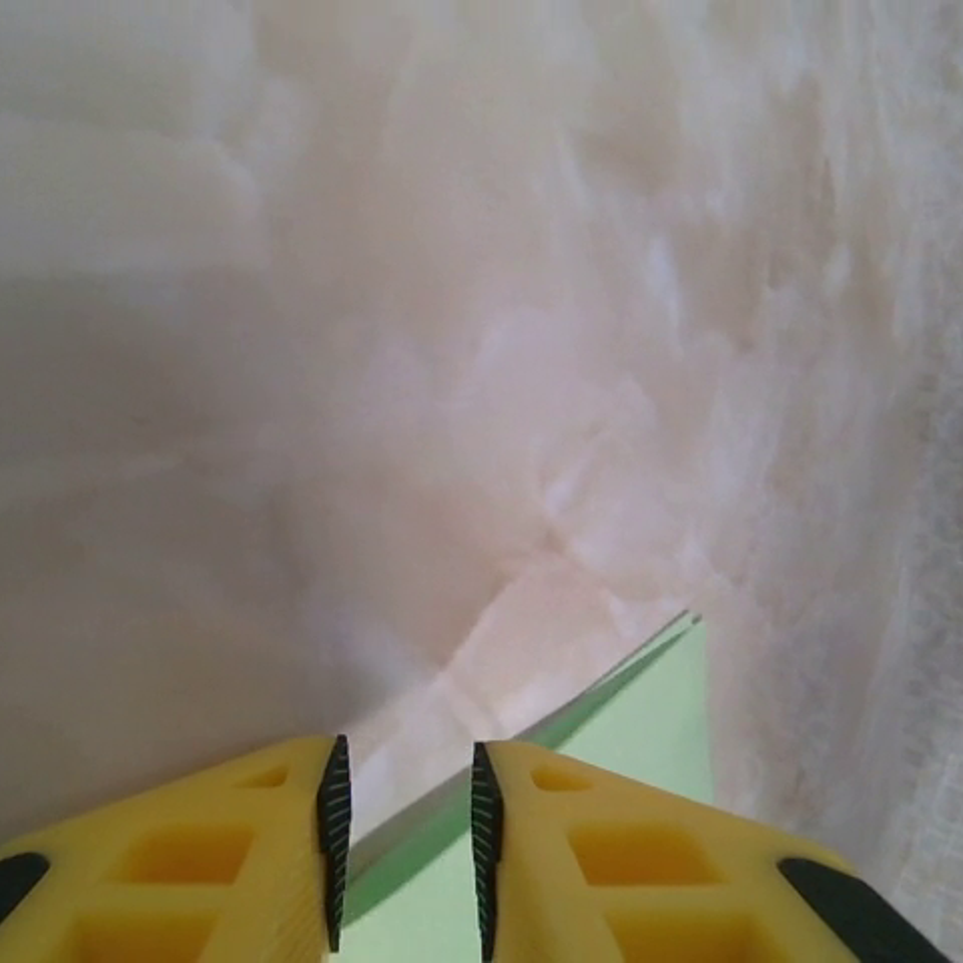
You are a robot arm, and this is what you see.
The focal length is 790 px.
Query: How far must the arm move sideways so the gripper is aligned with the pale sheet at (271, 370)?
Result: Left: 0.6 in.
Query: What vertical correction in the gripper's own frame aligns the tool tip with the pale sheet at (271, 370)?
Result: Up: 1.8 in.
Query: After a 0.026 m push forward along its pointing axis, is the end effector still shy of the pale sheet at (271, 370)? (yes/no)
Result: No.
